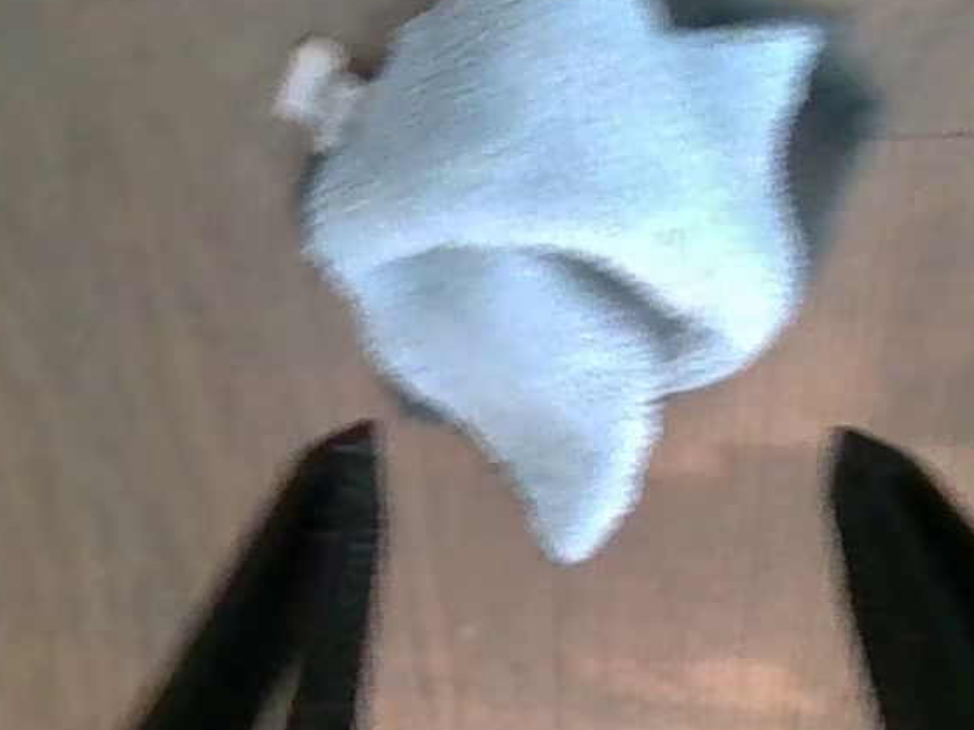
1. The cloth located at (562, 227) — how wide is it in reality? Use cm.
10.5 centimetres.
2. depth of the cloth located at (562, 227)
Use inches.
8.9 inches.
